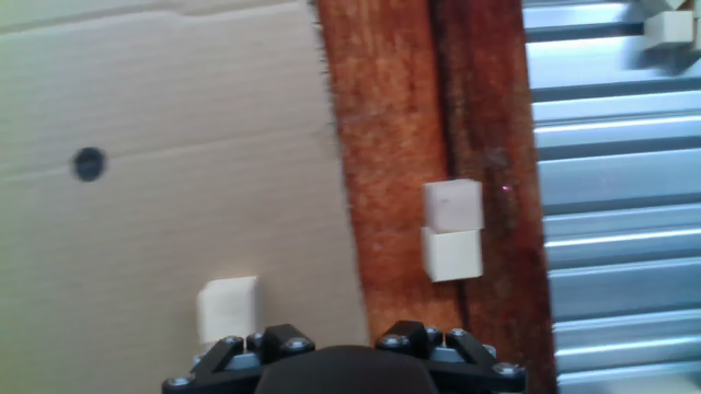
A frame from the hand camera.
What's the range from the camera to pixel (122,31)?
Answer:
~31.1 cm
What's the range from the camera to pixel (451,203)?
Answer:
~31.0 cm
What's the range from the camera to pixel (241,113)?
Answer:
~31.9 cm
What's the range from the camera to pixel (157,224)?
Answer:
~32.3 cm
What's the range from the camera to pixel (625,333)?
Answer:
~35.9 cm
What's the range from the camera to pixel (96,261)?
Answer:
~32.4 cm
